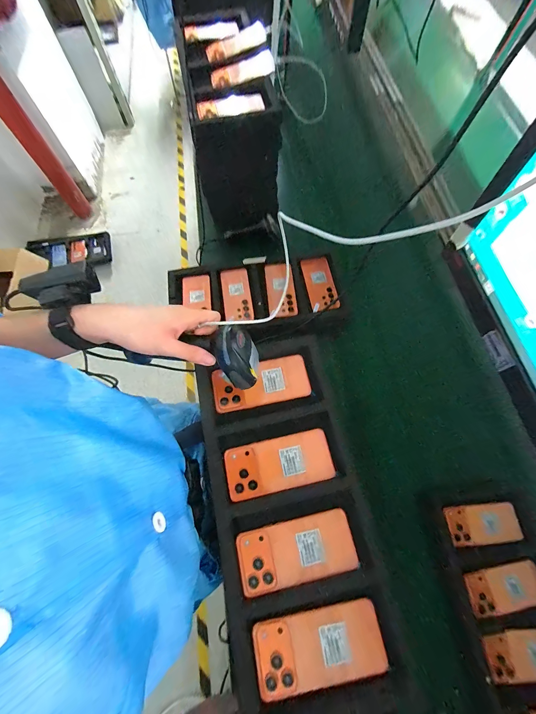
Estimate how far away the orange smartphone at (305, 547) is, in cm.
37.5
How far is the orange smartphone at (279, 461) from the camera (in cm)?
41.1
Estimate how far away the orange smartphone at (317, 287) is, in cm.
74.3
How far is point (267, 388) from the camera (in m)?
0.451
